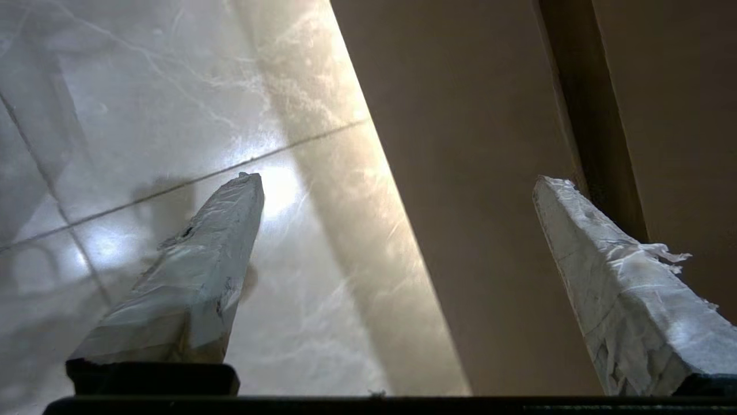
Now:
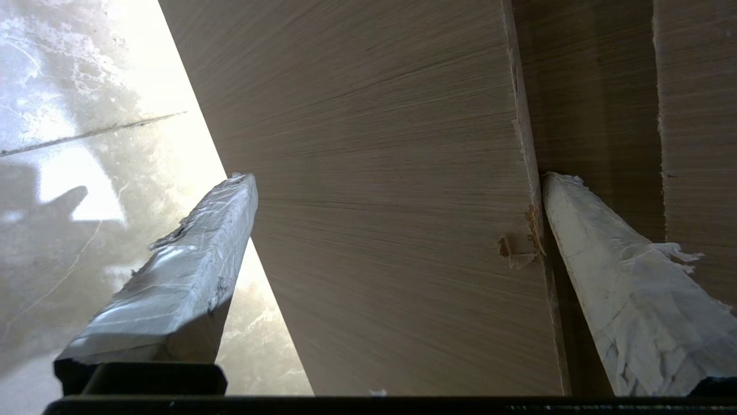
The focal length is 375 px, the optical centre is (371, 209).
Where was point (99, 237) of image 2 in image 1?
[299, 214]
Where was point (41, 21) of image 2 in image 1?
[270, 74]
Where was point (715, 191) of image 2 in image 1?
[648, 154]
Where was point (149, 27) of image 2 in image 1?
[329, 67]
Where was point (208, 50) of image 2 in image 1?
[387, 89]
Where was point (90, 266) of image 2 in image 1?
[294, 234]
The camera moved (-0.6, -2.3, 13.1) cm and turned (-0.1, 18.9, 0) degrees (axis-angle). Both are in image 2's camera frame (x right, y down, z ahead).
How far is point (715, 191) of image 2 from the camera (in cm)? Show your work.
Same point in image 1: (648, 154)
Lens distortion: small
Corrected for the turn = (648, 154) rotated by (0.1, -18.9, 0) degrees = (490, 162)
Parallax in x = 490 - 715 = -225 px
Pixels from centre = 490 - 371 = 119 px
Depth = (focal length · move right - pixels from centre · move ahead) / parallax = (375 · (-0.6) - 119 · 13.1) / (-225) = (-225 - 1558.9) / (-225) = -1783.9 / (-225) = 7.9 cm
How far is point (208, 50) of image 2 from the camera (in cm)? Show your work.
Same point in image 1: (387, 89)
Lens distortion: small
Corrected for the turn = (387, 89) rotated by (0.1, -18.9, 0) degrees = (260, 83)
Parallax in x = 260 - 208 = 52 px
Pixels from centre = 260 - 371 = -111 px
Depth = (focal length · move right - pixels from centre · move ahead) / parallax = (375 · (-0.6) - (-111) · 13.1) / 52 = (-225 - (-1454.1)) / 52 = 1229.1 / 52 = 23.6 cm
